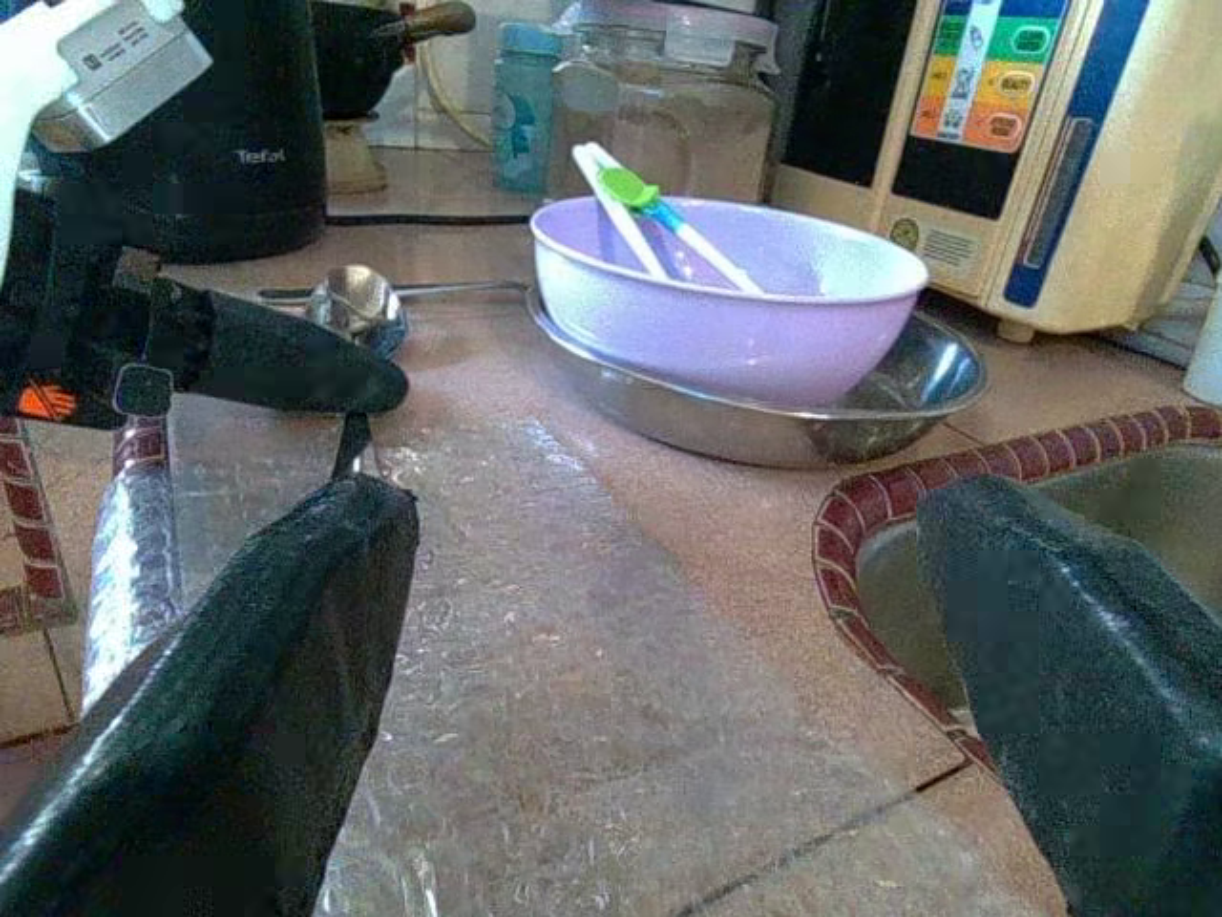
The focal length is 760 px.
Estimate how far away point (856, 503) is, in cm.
25.8
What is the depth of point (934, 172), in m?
0.422
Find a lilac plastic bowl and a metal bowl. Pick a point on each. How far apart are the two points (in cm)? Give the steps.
Lilac plastic bowl: at (795, 344), depth ≈ 23.6 cm
Metal bowl: at (930, 377), depth ≈ 31.3 cm
Difference across the image ≈ 7.4 cm
Depth difference = 31.3 - 23.6 = 7.7 cm
Straight-line distance = sqrt(difference across the image^2 + depth difference^2) = sqrt(7.4^2 + 7.7^2) = 10.7 cm
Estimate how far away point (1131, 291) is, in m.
0.401
